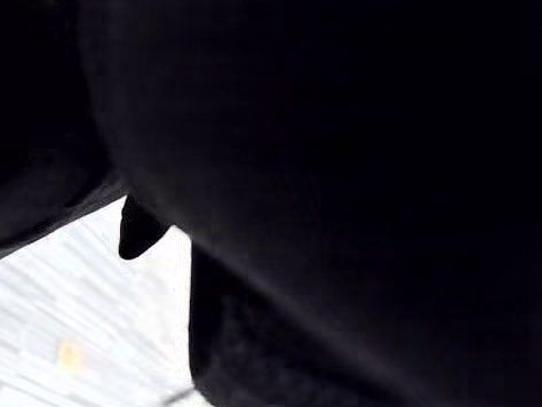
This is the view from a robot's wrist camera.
Along the viewing direction, how far away is the surface at (181, 87), in centimetres? Answer: 7.2 cm
What distance separates the surface at (177, 165) from the camera, in centimetres? Answer: 7.7 cm
quick q: the surface at (446, 346) under 15 cm from the cam? Return a boolean. Answer: True
The surface at (177, 165) from the surface at (156, 93), distance, in centimetres? Answer: 1.6 cm
What is the Euclidean distance between the surface at (521, 381) and the surface at (181, 87), in centimetres? Answer: 8.7 cm
the depth at the surface at (194, 136), in centimetres? Answer: 7.4 cm
